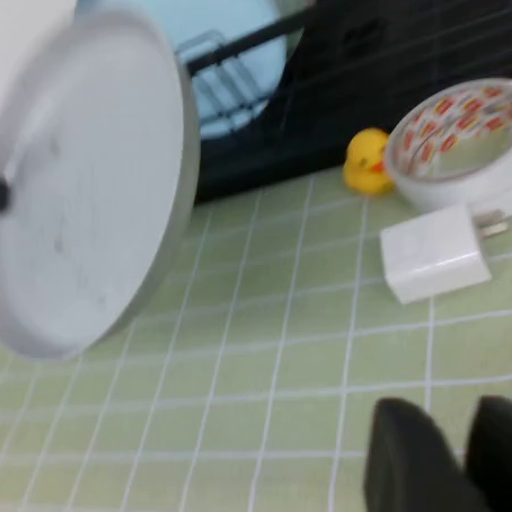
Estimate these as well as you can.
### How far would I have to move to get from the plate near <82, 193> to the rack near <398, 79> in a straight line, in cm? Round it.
25 centimeters

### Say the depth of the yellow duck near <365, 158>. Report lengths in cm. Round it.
46 centimeters

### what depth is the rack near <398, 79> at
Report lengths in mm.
486 millimeters

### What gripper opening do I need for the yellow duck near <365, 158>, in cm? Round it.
3 centimeters

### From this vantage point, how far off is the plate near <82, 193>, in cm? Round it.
38 centimeters

